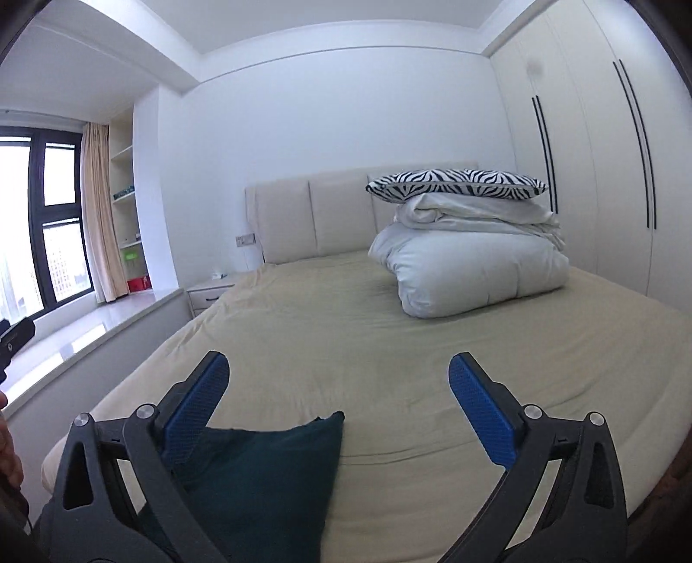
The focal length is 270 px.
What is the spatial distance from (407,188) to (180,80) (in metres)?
2.338

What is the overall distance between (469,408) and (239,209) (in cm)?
229.3

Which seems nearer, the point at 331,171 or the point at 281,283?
the point at 281,283

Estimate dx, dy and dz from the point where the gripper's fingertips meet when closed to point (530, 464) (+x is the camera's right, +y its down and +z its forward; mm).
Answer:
(49, 12, -86)

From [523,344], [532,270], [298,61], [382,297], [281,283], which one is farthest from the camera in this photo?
[298,61]

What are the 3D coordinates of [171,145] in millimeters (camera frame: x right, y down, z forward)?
(-1436, -1139, 1768)

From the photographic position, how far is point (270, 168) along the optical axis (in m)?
2.007

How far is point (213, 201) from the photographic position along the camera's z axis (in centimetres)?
208.3

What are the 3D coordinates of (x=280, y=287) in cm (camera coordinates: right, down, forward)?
(-29.8, 4.8, 133.9)

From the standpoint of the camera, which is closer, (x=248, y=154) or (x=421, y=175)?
(x=421, y=175)

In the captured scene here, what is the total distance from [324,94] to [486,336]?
212.3 centimetres

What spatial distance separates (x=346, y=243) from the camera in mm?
1961

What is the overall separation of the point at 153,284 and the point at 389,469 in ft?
7.731

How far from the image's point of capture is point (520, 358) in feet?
1.585

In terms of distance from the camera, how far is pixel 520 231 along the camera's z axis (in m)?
0.703

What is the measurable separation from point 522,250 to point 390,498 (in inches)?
28.97

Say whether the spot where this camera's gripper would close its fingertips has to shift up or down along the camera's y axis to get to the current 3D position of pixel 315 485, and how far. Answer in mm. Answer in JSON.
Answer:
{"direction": "down", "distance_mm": 227}

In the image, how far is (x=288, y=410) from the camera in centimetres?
47.1

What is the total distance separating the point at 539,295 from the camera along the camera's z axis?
0.752 metres

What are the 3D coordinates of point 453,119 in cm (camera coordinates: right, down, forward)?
(97.6, -135.3, 184.8)

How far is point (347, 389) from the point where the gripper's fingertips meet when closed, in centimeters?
43.5

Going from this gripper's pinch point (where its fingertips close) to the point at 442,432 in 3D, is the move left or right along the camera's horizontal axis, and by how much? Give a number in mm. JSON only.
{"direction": "right", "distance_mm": 167}

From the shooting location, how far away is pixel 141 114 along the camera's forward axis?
1.517 meters

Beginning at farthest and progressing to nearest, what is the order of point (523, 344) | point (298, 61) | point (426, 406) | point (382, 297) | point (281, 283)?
point (298, 61) → point (281, 283) → point (382, 297) → point (523, 344) → point (426, 406)

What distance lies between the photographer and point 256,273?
68.47 inches

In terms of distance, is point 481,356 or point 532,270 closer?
point 481,356

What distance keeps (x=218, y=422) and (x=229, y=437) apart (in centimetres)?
9.3
